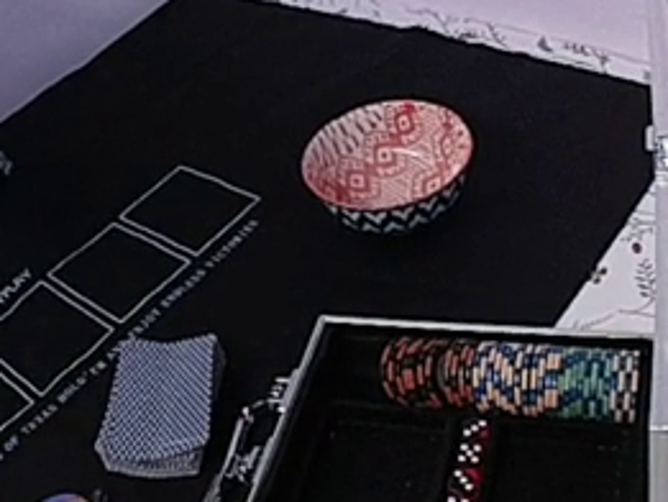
What distance is the spot at 492,326 from the camera at? No need to be exact.
Approximately 48 cm.
Tell me the distance from the viewpoint to the spot at 267,469. No need to be exact.
Approximately 45 cm.
depth of the spot at 252,198 relative to the spot at 8,441, how much more
No need to be exact.
Approximately 13 cm.
how far between the spot at 300,303 and the spot at 8,441
No need to be exact.
Approximately 21 cm.
Which object lies further away from the lens, the spot at 300,303 or the spot at 208,193?
The spot at 208,193.
What is the Euclidean distance between the spot at 492,326 and the spot at 136,265? No need to be exact.
Approximately 28 cm.
the camera and the spot at 136,265 less than 100 cm apart? True or false?
True.
If you measured straight from the spot at 267,469 to the spot at 252,198 with a ruler, what would you get? No need to be exact.
Approximately 27 cm.
